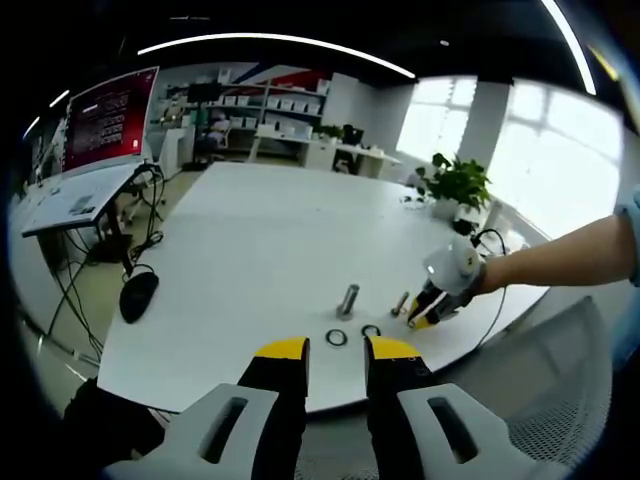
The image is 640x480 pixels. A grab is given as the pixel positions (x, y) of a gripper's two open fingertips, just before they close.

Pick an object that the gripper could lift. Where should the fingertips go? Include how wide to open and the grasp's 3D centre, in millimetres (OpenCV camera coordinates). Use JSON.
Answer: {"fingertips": [[338, 296], [359, 304]], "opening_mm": 38, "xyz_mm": [28, 97, 347]}

